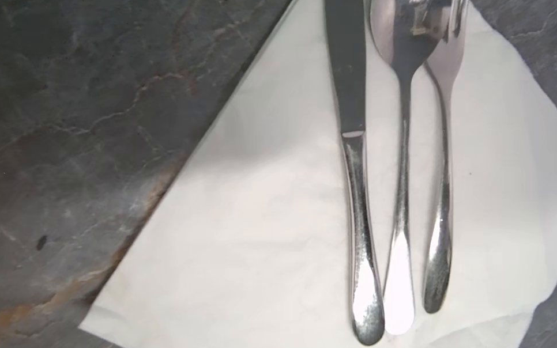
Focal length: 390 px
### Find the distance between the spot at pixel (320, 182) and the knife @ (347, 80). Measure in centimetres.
4.2

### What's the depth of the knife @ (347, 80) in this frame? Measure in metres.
0.160

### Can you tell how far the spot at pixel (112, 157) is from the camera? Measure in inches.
6.2

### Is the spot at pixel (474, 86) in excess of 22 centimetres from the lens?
no

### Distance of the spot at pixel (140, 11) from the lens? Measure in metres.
0.148

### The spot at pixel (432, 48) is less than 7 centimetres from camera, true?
no

